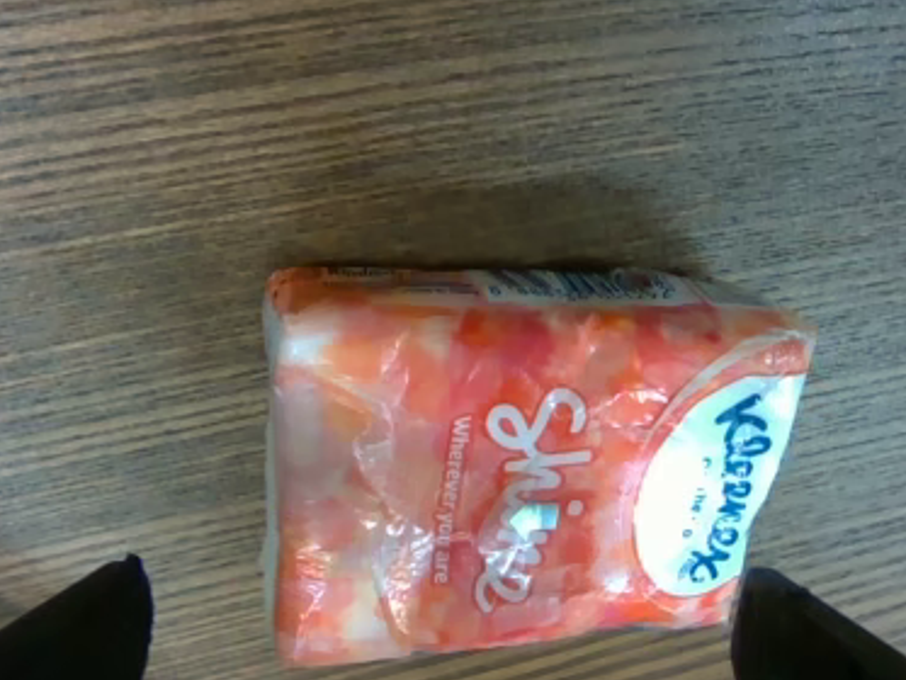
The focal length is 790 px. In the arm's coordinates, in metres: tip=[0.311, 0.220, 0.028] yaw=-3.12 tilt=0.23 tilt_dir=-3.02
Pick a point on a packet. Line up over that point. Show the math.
Packet: pixel (533, 416)
Going straight down, the gripper lands at: (421, 541)
Gap right in the picture: about 0.015 m
Gap up in the picture: about 0.017 m
Picture right, in the arm's axes = (cos(yaw), sin(yaw)) = (cos(-3.12), sin(-3.12)) = (-1.000, -0.022)
Picture up, in the arm's axes = (-sin(yaw), cos(yaw)) = (0.022, -1.000)
Move = gap right * picture right + gap up * picture up = 0.015 * (-1.000, -0.022) + 0.017 * (0.022, -1.000) = (-0.015, -0.017) m
Target = tip + move = (0.311, 0.220) + (-0.015, -0.017) = (0.296, 0.203) m
Distance to move = sqrt((-0.015)^2 + (-0.017)^2) = 0.023 m
Already lined up (within 0.02 m)? 0.023 >= 0.02, so no
